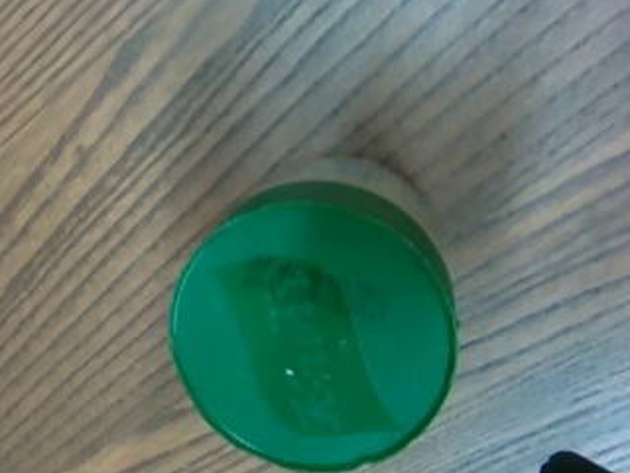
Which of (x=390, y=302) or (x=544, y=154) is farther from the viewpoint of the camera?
(x=544, y=154)

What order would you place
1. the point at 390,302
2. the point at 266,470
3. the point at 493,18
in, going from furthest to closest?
the point at 266,470, the point at 493,18, the point at 390,302

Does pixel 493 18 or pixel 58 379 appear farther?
pixel 58 379

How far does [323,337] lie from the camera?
0.471 feet

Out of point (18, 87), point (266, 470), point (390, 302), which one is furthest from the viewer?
point (266, 470)

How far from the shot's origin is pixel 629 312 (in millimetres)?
217

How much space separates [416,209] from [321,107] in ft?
0.159

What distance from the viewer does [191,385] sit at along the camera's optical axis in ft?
0.491

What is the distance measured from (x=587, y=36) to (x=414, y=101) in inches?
2.05

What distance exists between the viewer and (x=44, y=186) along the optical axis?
0.762 feet

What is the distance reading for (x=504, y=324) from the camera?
0.732 ft

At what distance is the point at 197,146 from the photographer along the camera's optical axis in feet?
0.728

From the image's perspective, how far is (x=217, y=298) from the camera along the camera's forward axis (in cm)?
14.4

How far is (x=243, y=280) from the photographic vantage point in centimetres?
14.2

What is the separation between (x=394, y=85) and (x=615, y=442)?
5.55 inches

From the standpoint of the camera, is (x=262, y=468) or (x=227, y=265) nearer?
(x=227, y=265)

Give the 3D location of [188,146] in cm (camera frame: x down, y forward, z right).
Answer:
(-3.2, 22.2, -4.5)

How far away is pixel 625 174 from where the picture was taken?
0.208m

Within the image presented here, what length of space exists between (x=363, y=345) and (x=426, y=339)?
1.3 centimetres

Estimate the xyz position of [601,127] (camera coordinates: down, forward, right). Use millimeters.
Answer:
(-33, 206, 85)

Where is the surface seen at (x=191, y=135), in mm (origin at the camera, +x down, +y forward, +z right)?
(-36, 221, -43)

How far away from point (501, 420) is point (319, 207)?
13.3cm

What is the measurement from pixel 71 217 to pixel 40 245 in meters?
0.019
